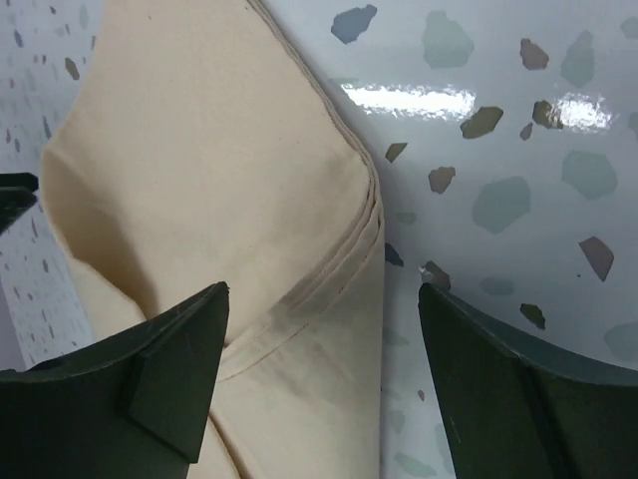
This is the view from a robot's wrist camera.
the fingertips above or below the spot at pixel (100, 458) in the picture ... above
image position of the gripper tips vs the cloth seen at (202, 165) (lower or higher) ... lower
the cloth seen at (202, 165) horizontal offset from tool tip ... 6.6 centimetres to the left
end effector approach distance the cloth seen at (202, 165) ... 8.7 centimetres
